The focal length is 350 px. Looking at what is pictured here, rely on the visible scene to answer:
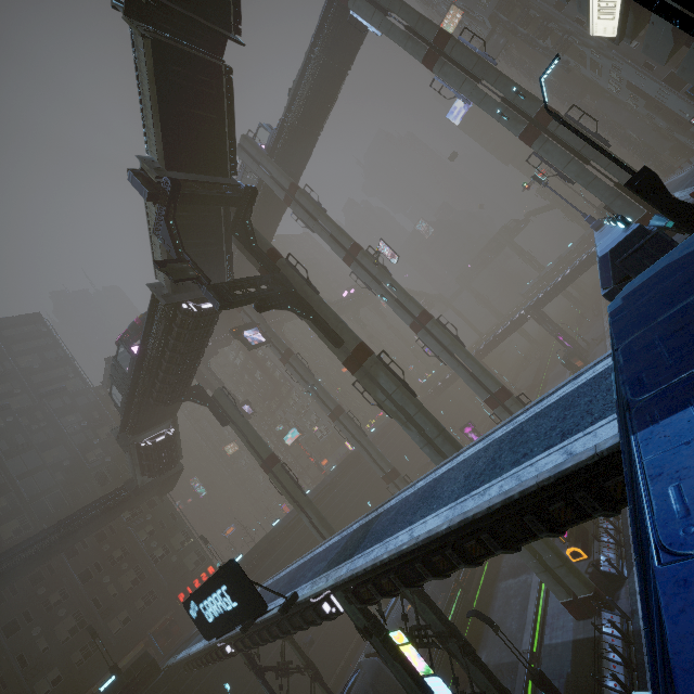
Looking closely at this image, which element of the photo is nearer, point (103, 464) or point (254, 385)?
point (103, 464)

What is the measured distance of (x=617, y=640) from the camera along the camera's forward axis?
1597 centimetres

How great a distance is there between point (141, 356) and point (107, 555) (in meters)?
29.7

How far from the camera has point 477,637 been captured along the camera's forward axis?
991 inches

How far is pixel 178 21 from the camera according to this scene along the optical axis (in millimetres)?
17516

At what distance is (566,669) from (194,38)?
3757 centimetres

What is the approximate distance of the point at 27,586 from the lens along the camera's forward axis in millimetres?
35156

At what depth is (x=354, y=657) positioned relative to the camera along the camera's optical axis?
33719 millimetres

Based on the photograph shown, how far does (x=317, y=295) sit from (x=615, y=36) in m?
30.1

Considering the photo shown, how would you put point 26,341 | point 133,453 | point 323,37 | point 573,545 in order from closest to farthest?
point 573,545
point 323,37
point 133,453
point 26,341

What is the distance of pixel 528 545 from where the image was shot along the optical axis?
19562mm

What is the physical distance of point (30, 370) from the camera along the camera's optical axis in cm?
4812

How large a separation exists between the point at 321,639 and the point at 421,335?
106 ft

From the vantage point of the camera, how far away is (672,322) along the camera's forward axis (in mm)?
2508

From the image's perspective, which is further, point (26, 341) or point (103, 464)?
point (26, 341)

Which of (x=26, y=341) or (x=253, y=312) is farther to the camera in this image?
(x=26, y=341)

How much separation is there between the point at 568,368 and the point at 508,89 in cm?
3721

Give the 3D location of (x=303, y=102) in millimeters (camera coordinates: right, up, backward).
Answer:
(-4157, 23145, -32844)

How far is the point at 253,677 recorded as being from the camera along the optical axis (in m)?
31.1

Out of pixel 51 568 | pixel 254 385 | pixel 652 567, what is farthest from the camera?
pixel 254 385

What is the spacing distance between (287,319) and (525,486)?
6456 centimetres

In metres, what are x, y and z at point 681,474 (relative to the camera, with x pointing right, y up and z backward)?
(1.27, -0.48, -1.32)

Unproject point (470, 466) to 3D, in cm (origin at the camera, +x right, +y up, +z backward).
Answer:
(377, -367, -1063)
